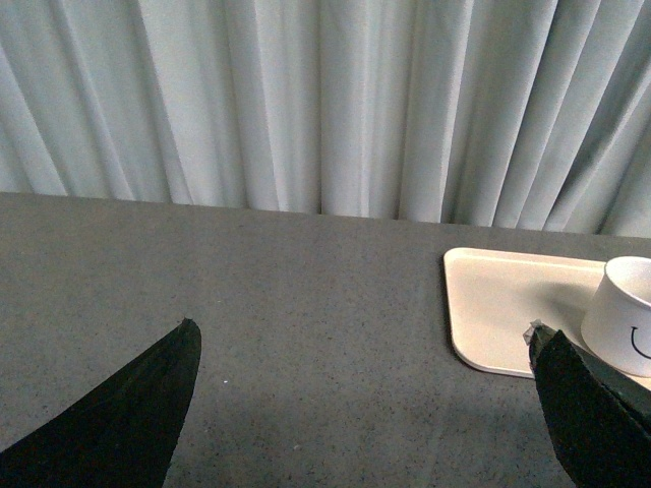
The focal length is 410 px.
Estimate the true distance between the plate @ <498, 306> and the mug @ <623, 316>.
roughly 5 inches
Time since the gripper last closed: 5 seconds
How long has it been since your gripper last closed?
5 seconds
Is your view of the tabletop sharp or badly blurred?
Sharp
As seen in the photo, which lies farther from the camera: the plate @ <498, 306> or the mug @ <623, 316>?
the plate
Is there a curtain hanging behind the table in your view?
Yes, a pale curtain hangs behind the table.
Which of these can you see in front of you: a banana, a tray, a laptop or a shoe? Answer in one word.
Tray
